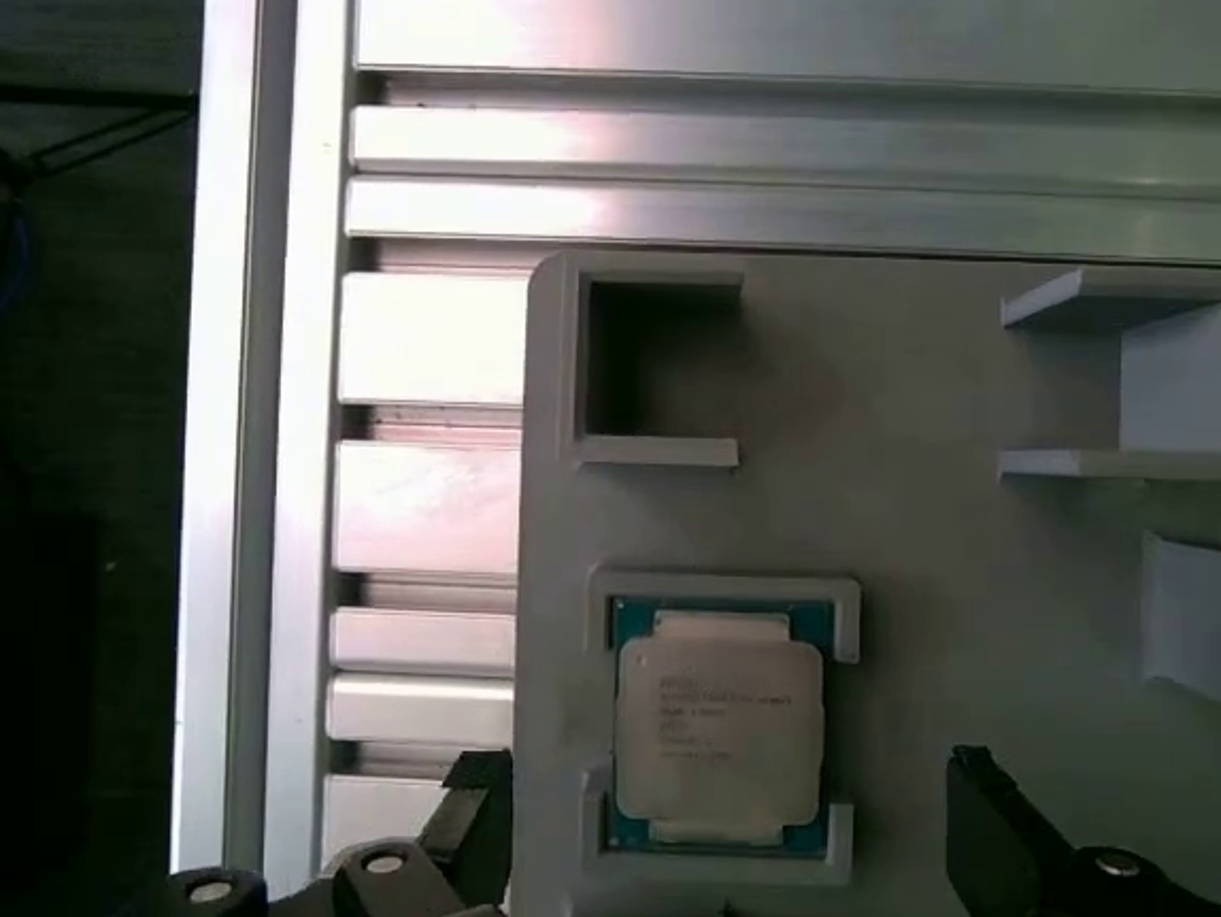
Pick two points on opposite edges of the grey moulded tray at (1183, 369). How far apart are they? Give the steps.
True span: about 3.7 cm
Edge pixels: (1127, 476), (1131, 276)
Apparent span = sqrt((1131 - 1127)^2 + (476 - 276)^2) = 200 px
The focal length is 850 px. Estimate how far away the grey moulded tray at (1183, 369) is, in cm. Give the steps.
Distance from the camera = focal length * true span / apparent span = 850 * 3.7 / 200 = 15.7 cm
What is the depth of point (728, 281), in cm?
15.7
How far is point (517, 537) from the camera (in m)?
0.191
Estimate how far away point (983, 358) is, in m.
0.190
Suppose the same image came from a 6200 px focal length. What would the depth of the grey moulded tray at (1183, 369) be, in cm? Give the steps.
Distance from the camera = focal length * true span / apparent span = 6200 * 3.7 / 200 = 114.7 cm
